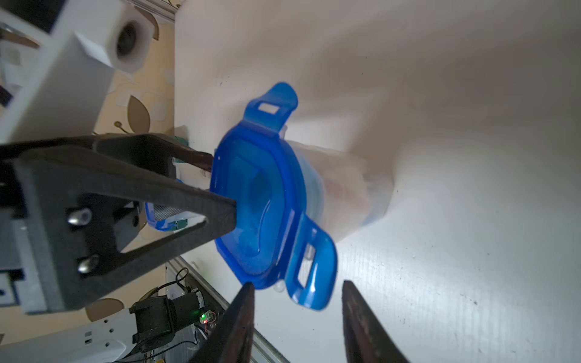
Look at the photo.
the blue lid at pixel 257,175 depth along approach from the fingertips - 4.2 centimetres
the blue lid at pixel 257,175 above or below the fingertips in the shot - above
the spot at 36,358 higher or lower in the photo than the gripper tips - lower
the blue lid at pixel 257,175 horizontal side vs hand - left
